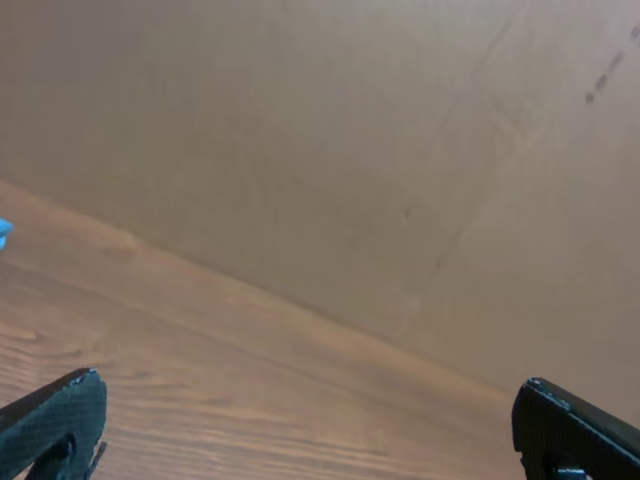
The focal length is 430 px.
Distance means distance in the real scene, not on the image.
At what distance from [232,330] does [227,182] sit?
0.673 feet

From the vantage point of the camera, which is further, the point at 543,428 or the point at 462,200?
the point at 462,200

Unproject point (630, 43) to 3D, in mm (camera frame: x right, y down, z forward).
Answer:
(447, -283, 625)

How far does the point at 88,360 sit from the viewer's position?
14.79 inches

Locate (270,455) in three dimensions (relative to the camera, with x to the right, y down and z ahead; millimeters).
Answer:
(-45, 196, 391)

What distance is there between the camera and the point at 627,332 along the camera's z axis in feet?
2.727

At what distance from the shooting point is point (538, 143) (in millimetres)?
658

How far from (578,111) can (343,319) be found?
18.90 inches

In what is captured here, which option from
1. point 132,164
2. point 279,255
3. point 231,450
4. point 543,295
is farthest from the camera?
point 543,295

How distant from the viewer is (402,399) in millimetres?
601

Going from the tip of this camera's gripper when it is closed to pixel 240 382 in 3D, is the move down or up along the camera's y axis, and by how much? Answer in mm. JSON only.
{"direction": "down", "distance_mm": 116}

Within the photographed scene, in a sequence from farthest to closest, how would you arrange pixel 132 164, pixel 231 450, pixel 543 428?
pixel 132 164 → pixel 231 450 → pixel 543 428

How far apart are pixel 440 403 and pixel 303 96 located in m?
0.486

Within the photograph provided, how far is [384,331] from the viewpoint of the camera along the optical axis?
737mm

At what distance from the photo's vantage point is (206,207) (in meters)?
0.611

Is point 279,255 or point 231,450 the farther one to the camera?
point 279,255

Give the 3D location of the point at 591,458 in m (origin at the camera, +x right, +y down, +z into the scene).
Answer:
(0.045, 0.036, 0.072)

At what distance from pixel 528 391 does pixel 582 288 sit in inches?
31.66

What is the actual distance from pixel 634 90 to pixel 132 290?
76.2cm

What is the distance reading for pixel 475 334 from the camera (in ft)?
2.532

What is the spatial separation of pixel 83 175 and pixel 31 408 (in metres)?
0.575

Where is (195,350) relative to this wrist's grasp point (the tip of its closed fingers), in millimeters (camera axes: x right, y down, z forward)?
(-132, 84, 368)

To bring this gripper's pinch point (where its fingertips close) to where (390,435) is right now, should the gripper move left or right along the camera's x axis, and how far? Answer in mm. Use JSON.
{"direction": "right", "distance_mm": 86}

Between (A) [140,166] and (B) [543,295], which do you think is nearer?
(A) [140,166]

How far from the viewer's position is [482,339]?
77.8cm

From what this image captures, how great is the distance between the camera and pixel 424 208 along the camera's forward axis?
666mm

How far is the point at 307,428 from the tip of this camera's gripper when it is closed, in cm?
38.9
